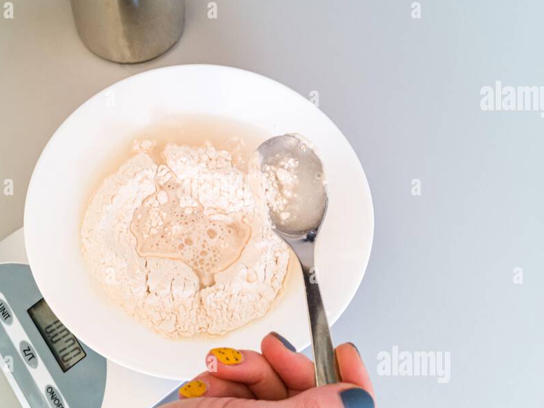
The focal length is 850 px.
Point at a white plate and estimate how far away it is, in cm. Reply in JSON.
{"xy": [132, 120], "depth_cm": 49.1}
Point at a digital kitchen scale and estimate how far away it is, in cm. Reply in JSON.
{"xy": [49, 352], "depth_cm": 46.4}
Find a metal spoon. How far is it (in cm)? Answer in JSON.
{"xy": [302, 243], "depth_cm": 45.5}
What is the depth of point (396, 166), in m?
0.528
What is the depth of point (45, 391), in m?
0.456
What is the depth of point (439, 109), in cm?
54.7
